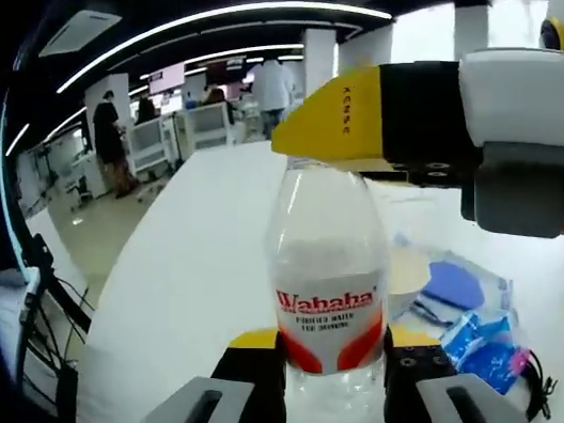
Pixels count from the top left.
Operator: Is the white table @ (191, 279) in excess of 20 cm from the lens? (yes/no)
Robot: Yes
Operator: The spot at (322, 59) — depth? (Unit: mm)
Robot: Approximately 4363 mm
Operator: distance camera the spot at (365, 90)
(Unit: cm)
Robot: Approximately 5.0 cm
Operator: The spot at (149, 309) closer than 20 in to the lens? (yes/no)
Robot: Yes
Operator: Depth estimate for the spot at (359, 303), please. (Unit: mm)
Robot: Approximately 70 mm
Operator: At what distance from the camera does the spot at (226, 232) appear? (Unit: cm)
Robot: Approximately 41.6 cm
